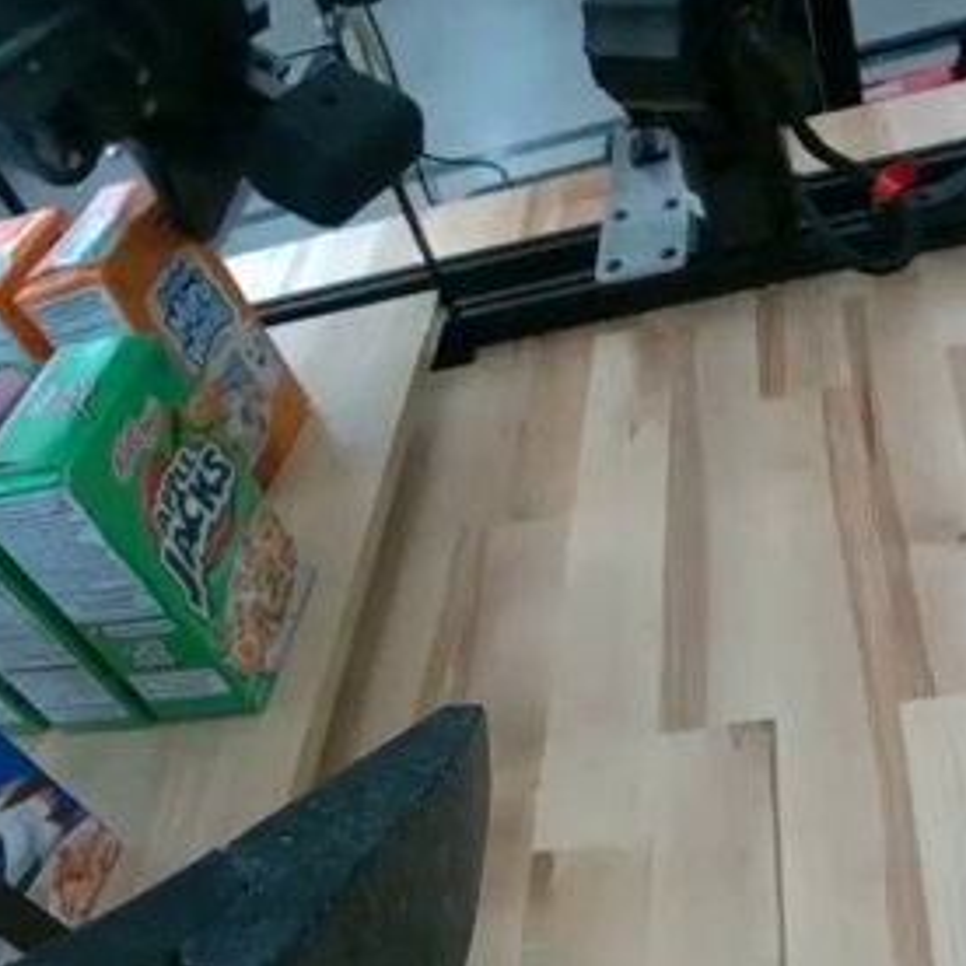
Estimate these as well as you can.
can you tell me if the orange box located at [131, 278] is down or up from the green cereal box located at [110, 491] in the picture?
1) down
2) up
2)
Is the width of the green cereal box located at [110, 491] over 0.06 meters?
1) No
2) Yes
2)
